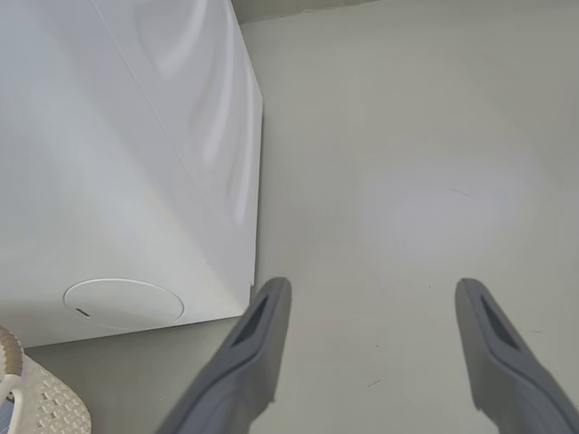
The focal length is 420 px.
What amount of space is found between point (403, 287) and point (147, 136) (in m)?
0.300

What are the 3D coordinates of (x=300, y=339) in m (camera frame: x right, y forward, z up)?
(0.013, 0.451, -0.132)

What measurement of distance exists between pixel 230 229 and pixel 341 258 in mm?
139

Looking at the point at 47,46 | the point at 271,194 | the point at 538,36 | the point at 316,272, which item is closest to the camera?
the point at 47,46

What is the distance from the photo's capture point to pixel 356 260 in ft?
1.627

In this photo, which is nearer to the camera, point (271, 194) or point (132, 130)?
point (132, 130)

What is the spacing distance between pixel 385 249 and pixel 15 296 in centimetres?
37.6

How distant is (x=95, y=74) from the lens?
0.849 ft

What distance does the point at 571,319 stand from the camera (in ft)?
1.243

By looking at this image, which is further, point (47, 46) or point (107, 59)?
point (107, 59)

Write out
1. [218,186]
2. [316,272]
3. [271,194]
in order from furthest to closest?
[271,194] → [316,272] → [218,186]

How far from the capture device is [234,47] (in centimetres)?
57.0

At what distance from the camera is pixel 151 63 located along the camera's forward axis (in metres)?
0.328

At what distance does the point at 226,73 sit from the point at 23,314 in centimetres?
33.9

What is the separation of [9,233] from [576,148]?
0.632 metres

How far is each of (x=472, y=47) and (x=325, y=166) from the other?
1.241 ft

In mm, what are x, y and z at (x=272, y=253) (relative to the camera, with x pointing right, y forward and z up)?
(-19, 536, -46)

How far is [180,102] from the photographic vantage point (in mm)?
370

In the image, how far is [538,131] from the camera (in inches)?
21.62

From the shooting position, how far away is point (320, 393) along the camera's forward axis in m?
0.409

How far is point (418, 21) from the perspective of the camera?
0.802m

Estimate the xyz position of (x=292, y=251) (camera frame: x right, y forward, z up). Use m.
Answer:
(0.006, 0.530, -0.043)

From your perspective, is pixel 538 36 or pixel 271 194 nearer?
pixel 271 194
